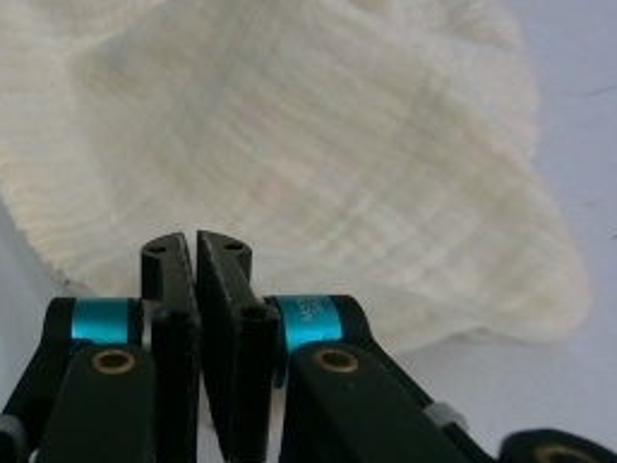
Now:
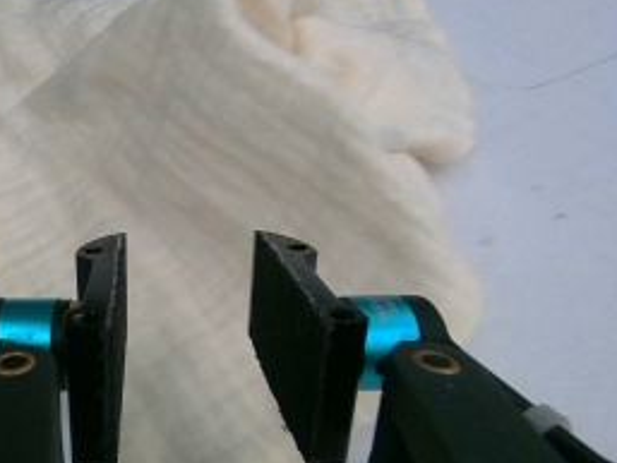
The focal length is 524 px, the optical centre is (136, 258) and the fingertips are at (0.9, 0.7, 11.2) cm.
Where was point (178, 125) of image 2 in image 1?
[241, 93]
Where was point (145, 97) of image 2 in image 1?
[203, 66]
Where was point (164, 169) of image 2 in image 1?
[222, 140]
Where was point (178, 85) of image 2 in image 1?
[244, 48]
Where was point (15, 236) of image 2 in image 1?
[60, 210]
